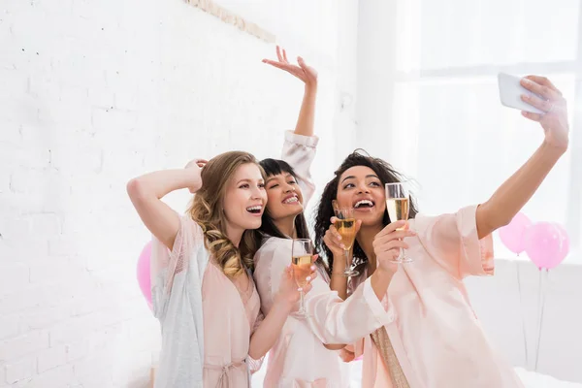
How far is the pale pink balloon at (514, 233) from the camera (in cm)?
382.0
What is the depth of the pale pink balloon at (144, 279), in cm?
201.8
